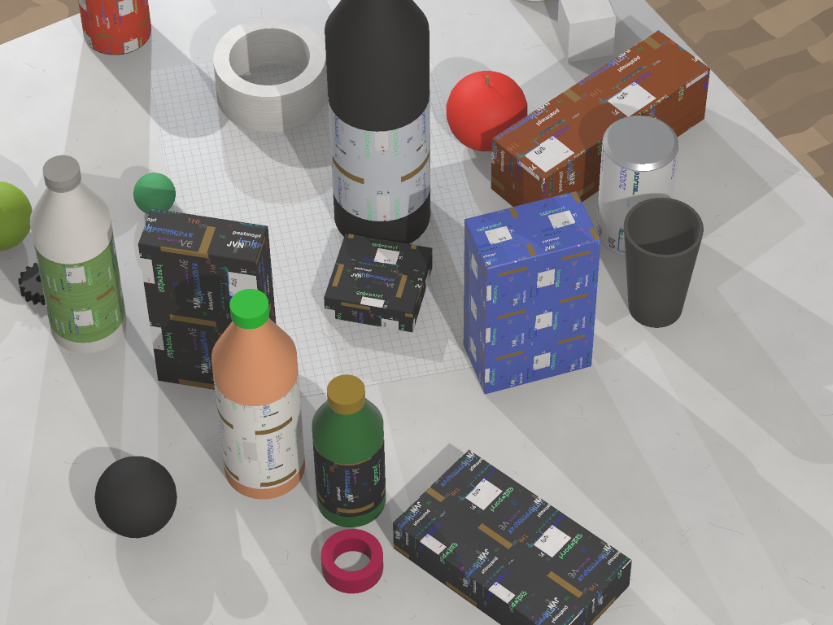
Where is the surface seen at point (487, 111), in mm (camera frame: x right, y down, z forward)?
(65, -183, 2237)

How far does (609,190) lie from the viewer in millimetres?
2149

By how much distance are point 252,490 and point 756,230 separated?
1.744ft

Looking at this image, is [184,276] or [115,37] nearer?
[184,276]

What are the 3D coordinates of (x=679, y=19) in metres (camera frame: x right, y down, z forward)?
(0.377, -0.420, 3.516)

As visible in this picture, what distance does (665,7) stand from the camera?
3531 mm

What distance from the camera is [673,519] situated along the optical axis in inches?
79.70

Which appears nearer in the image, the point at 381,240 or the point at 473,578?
the point at 473,578

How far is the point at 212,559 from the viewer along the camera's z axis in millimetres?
2004

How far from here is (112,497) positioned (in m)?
1.973

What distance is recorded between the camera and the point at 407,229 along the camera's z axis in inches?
86.61

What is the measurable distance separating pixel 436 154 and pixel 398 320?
214 millimetres

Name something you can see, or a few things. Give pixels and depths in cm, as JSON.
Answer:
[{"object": "bottle", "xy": [258, 401], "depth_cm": 193.8}]

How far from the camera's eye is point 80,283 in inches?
81.44

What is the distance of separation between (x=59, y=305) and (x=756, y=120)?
68.4 cm

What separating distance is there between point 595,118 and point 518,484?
393 mm

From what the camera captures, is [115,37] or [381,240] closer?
[381,240]

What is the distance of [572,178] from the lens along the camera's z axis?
86.94 inches
